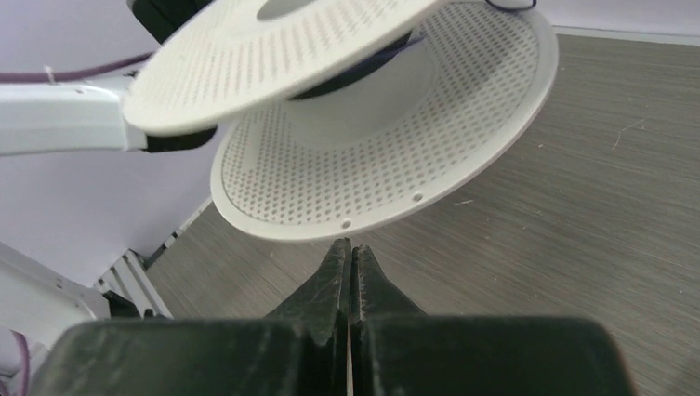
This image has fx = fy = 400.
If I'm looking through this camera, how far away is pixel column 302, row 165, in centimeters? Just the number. 20.2
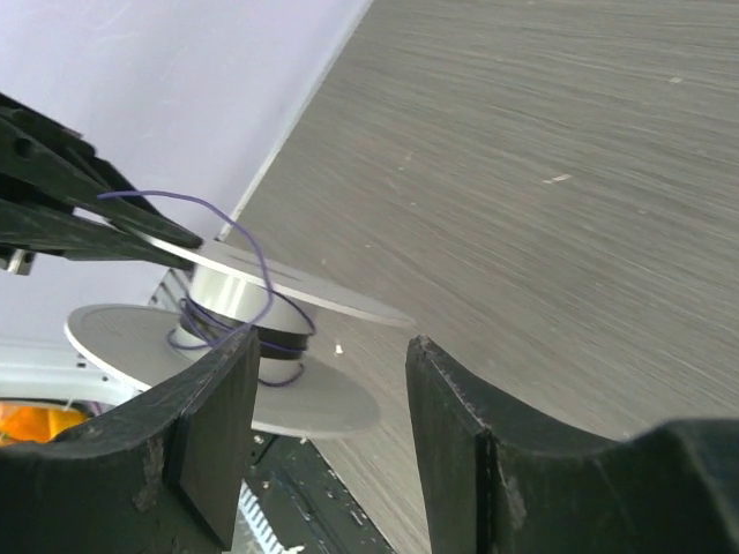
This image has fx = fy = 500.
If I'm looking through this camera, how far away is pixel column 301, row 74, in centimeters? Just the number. 81.3
